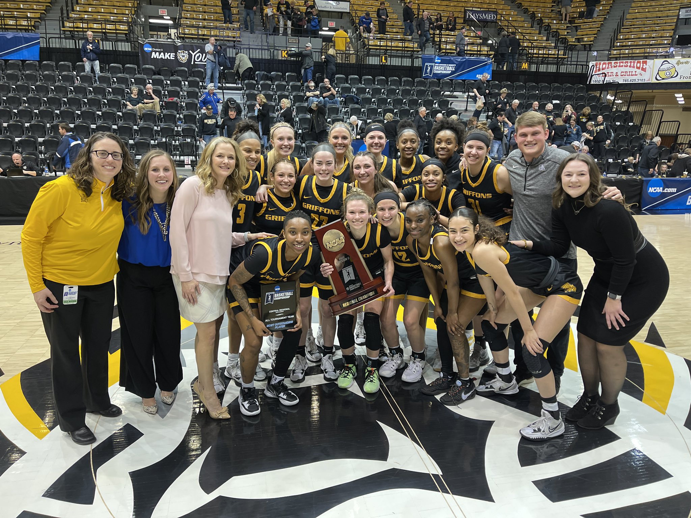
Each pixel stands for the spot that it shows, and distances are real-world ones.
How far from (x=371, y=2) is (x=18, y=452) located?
20.4 metres

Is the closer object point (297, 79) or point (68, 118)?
point (68, 118)

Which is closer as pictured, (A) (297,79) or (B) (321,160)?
(B) (321,160)

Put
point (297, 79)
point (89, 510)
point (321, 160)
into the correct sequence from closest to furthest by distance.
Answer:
point (89, 510) → point (321, 160) → point (297, 79)

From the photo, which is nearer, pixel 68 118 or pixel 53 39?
pixel 68 118

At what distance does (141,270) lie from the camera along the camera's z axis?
9.37ft

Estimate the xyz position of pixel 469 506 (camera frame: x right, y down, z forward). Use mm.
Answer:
(592, 1180, 2346)

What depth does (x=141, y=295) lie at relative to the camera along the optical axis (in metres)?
2.88

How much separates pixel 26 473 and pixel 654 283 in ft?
11.5

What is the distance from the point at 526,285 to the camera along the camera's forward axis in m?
2.90

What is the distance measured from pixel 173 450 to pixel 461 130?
3113 mm

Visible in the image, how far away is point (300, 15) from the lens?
1568cm

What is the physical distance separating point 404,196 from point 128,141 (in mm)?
7892

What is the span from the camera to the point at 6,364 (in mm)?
3650

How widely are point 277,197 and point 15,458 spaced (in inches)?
83.8

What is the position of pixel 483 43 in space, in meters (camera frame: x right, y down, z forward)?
(4.89, -7.65, 17.42)

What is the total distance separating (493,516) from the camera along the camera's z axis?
2277 mm

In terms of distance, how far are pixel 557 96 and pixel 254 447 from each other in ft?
48.4

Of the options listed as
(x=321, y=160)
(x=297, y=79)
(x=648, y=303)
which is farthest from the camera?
(x=297, y=79)

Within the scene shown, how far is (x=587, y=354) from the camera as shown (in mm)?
2967

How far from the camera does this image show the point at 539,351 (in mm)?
2795

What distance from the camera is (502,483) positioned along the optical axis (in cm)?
250

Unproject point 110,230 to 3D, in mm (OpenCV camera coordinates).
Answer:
(-1292, -159, 2701)
